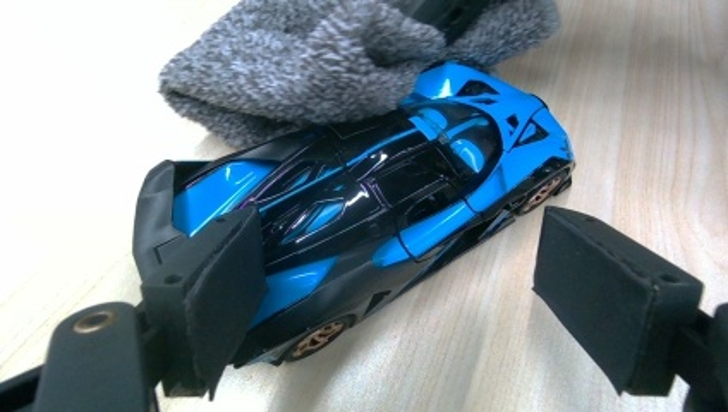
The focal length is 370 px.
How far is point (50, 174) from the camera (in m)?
0.16
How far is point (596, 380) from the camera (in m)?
0.11
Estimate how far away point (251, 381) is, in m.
0.11
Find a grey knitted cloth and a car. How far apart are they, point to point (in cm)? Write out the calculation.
Grey knitted cloth: pixel (296, 64), depth ≈ 12.0 cm
Car: pixel (380, 193), depth ≈ 11.0 cm
Gap in the image plane ≈ 5.0 cm
Depth gap = 12.0 - 11.0 = 1.0 cm
Distance = √(gap in the image plane² + depth gap²) = √(5.0² + 1.0²) = 5.1 cm
